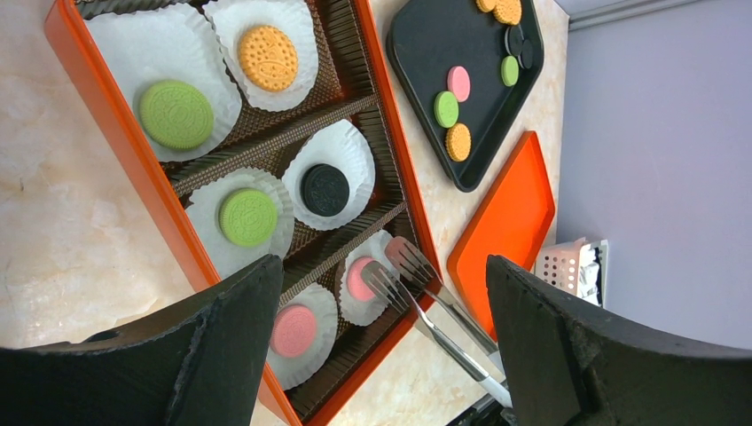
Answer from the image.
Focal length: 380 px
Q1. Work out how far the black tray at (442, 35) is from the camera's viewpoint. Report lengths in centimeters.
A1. Maybe 47.3 centimeters.

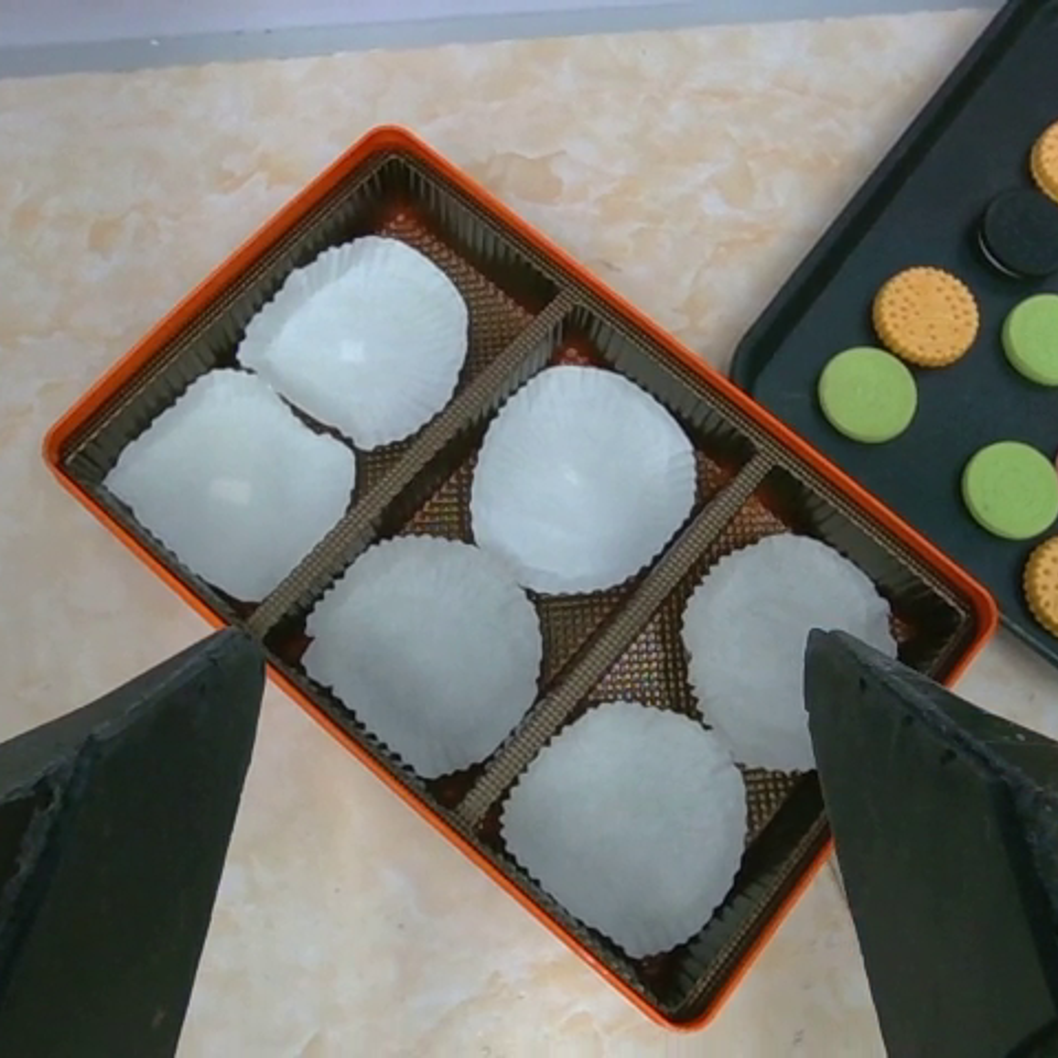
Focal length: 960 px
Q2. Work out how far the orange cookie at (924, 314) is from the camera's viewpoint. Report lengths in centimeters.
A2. Maybe 44.0 centimeters.

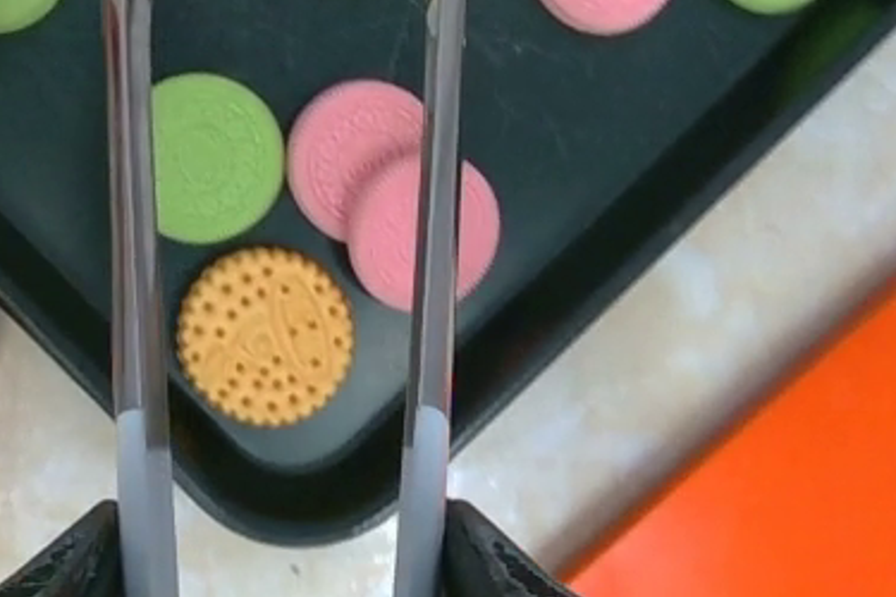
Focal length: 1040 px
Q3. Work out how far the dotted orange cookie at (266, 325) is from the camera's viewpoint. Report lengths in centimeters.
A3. Maybe 28.1 centimeters.

